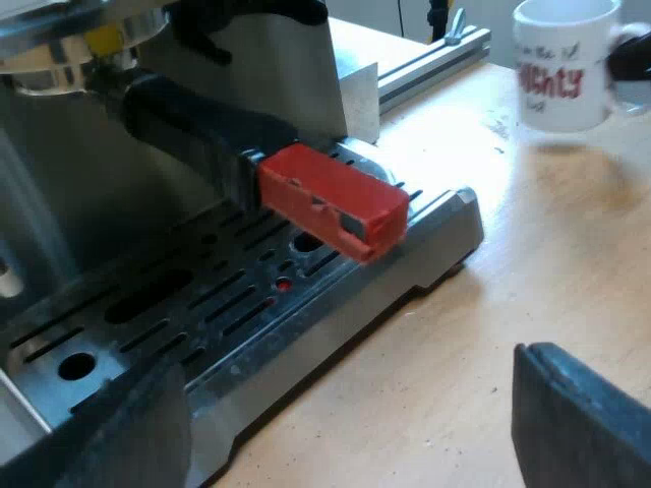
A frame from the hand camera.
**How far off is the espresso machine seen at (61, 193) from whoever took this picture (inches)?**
13.0 inches, roughly.

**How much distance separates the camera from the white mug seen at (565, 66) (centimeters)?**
Close to 49.6 centimeters.

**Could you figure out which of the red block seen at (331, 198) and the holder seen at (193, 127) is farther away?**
The holder is the more distant one.

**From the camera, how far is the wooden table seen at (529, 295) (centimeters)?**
I'd estimate 41.8 centimeters.

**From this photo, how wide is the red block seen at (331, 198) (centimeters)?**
About 2.4 centimeters, judging by the image.

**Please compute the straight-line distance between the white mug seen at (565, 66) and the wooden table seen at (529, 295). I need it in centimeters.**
Just about 20.2 centimeters.

